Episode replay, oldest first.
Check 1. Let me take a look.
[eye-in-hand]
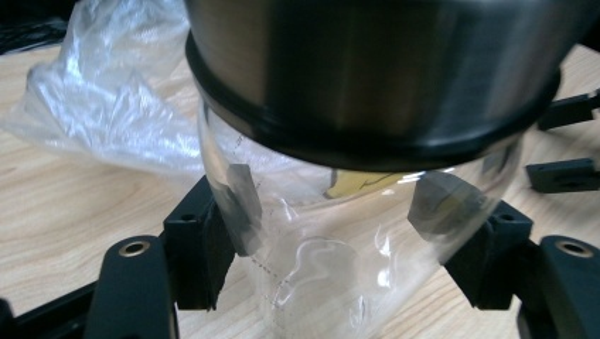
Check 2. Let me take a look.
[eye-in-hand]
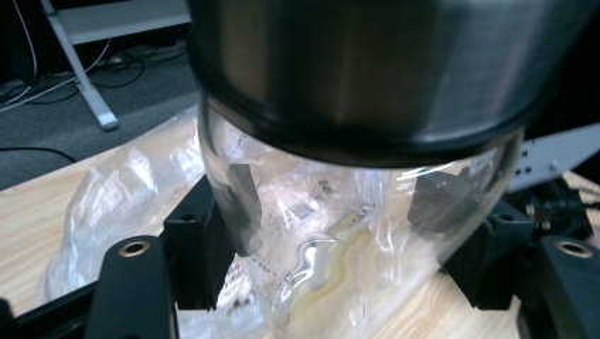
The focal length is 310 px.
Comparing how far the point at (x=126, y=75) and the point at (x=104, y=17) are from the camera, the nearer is the point at (x=104, y=17).
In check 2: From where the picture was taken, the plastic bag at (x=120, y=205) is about 9.8 inches away.
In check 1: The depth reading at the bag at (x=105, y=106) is 5.5 inches.
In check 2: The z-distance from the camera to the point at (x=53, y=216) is 13.2 inches.
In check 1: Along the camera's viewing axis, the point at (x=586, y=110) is 10.1 inches out.
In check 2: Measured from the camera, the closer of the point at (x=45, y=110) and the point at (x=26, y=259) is the point at (x=26, y=259).
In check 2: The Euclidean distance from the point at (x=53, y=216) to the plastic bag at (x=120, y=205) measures 6.0 inches.
